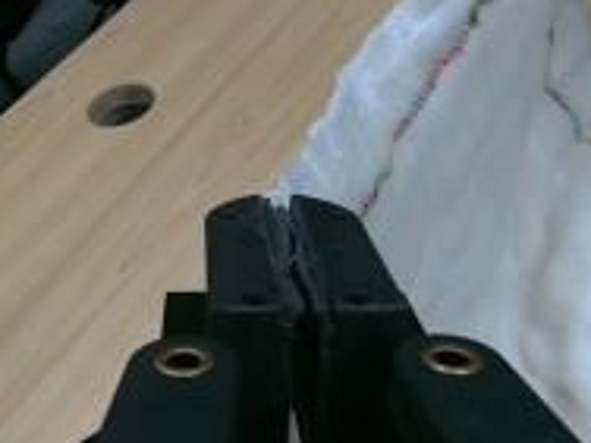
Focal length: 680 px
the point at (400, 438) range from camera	77 mm
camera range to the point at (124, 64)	516 mm
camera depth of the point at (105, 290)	362 mm
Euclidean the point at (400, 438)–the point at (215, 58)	458 mm
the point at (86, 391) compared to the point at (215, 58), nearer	the point at (86, 391)
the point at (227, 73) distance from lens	490 mm
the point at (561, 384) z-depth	252 mm
